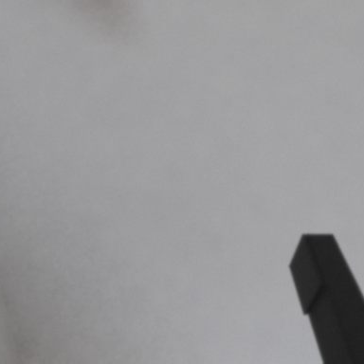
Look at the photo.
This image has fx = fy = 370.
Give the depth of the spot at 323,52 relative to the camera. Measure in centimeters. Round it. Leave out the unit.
15
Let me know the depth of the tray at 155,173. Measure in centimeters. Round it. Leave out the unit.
15
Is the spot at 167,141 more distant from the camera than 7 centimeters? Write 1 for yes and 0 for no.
1
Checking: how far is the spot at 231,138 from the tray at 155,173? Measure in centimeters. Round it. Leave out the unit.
3
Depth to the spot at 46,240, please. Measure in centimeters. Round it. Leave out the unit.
15
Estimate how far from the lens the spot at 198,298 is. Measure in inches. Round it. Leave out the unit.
6
